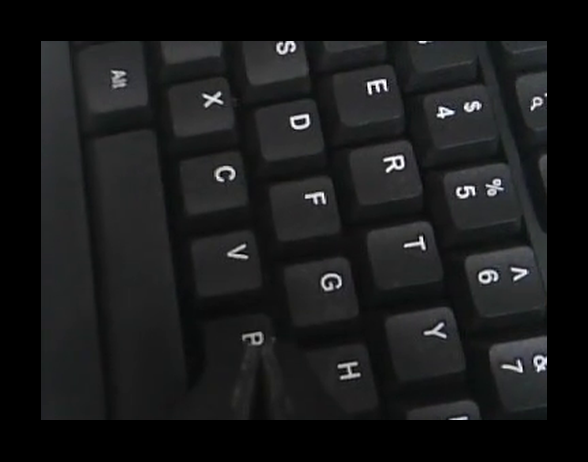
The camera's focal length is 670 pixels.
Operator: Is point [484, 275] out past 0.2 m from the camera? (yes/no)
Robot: no
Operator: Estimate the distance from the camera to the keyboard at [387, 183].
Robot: 0.149 m
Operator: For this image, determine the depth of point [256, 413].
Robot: 0.097 m
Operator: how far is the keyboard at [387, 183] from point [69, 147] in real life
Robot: 0.074 m
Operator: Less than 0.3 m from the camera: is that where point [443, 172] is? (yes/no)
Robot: yes
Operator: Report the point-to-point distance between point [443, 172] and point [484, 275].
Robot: 0.024 m
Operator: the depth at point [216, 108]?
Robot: 0.154 m
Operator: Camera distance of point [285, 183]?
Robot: 0.149 m
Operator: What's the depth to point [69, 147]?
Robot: 0.156 m
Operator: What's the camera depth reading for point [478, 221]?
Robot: 0.146 m
